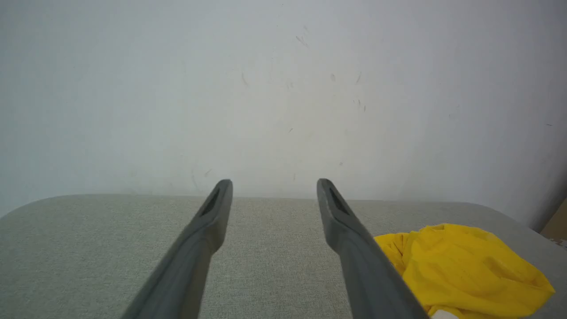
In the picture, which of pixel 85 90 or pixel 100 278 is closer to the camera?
pixel 100 278

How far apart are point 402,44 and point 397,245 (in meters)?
0.45

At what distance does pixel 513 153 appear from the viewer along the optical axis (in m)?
0.66

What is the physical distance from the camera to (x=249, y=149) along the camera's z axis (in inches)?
21.60

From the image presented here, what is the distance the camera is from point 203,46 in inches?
17.70

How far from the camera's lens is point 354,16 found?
0.47 m

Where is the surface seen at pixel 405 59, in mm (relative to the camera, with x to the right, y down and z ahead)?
(292, -225, 514)

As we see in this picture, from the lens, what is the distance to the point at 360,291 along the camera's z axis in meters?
0.06

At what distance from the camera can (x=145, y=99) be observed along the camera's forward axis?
1.551ft

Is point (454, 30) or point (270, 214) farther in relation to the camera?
point (454, 30)

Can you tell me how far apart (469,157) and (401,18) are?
46.3cm

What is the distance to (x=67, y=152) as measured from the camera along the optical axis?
1.614ft

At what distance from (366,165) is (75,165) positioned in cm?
73.5

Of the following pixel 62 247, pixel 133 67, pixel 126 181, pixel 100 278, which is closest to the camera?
pixel 100 278

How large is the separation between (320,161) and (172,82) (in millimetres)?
396

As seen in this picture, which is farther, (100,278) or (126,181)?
(126,181)

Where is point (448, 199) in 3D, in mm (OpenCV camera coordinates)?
(536, 146, 697)

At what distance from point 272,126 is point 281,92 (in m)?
0.08

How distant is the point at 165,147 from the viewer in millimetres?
518

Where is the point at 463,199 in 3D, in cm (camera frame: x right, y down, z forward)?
(59.5, 14.9, 70.6)

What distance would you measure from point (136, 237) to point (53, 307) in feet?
0.37

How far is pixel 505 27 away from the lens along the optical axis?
0.51 metres

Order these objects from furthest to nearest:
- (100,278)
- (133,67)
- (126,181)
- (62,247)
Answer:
(126,181) → (133,67) → (62,247) → (100,278)
